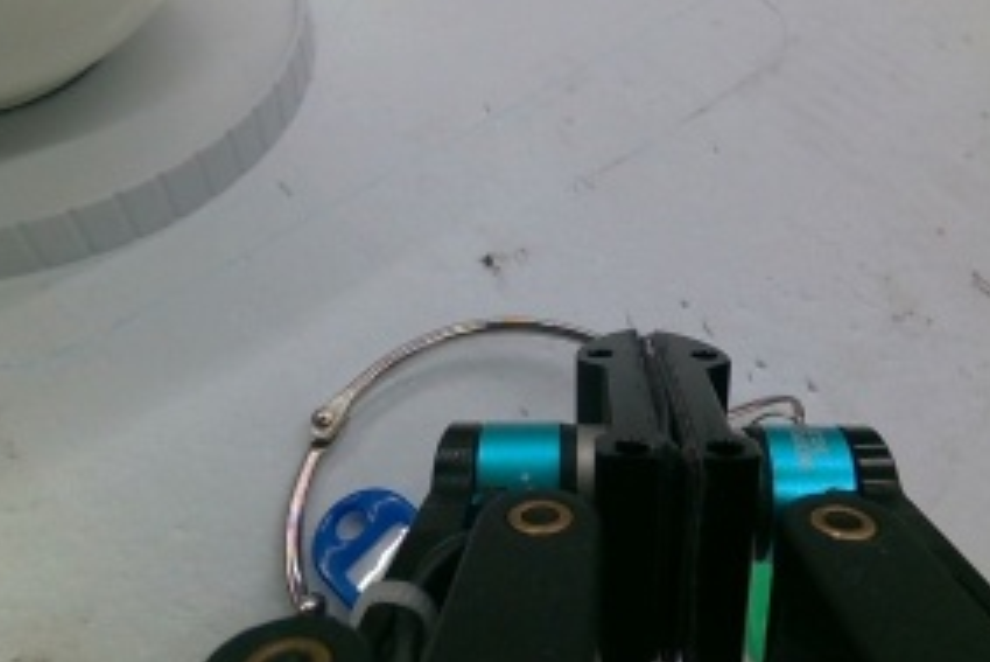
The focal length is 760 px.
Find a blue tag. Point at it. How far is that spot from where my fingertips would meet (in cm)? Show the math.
Where the fingertips would meet: at (638, 411), depth ≈ 11.4 cm
Blue tag: at (376, 509), depth ≈ 14.6 cm
Ahead = object depth − fingertip depth = 14.6 − 11.4 = 3.2 cm
Right of the fingertips ≈ -4.8 cm
Down from the fingertips ≈ 2.1 cm
Straight-line distance = √(ahead² + right² + down²) = √(3.2² + (-4.8)² + 2.1²) = 6.1 cm
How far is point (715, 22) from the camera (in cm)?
26.9
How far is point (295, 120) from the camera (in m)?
0.210
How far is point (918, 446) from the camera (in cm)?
19.0
